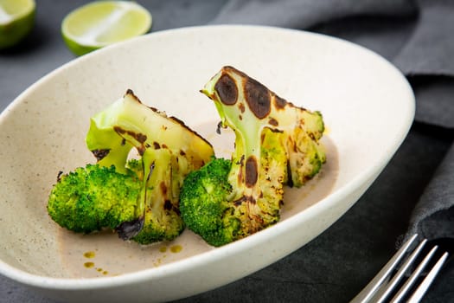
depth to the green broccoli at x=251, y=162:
48.1 cm.
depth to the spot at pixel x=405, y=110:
51.4 cm.
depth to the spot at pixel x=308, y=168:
51.7 cm.
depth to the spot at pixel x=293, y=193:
51.8 cm.
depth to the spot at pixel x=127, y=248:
48.9 cm.
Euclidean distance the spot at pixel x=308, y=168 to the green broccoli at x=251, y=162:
4.8 cm.
